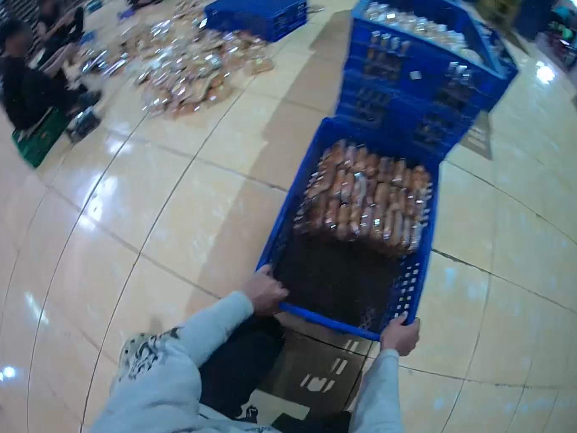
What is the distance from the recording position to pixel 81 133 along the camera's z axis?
102.6 centimetres

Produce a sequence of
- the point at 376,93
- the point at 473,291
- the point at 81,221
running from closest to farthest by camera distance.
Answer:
the point at 376,93 < the point at 473,291 < the point at 81,221

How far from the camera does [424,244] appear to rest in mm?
620

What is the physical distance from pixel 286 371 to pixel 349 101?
0.795 meters

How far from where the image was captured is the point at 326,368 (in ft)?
2.128

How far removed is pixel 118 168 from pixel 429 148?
1.204m

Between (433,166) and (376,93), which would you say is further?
(433,166)

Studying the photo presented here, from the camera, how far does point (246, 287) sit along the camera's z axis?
0.522m

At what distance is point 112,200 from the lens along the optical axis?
0.883 m

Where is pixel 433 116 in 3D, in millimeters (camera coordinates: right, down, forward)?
(420, -292, 626)

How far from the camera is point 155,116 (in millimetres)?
1004

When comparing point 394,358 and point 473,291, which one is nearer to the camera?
point 394,358

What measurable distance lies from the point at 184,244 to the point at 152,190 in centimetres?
26.7

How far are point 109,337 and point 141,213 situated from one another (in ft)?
1.578

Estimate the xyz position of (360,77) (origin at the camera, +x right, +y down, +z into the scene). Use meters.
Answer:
(0.192, -0.372, 0.599)

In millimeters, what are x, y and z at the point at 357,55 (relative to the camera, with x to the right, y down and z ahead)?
(174, -411, 550)

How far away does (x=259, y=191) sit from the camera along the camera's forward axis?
0.873m

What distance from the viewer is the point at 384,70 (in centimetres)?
56.3

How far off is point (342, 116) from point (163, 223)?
68.5 centimetres

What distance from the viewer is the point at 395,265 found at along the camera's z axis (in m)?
0.731

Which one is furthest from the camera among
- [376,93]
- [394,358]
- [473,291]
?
[473,291]

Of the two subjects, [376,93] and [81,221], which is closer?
[376,93]

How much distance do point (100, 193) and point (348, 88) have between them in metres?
1.053
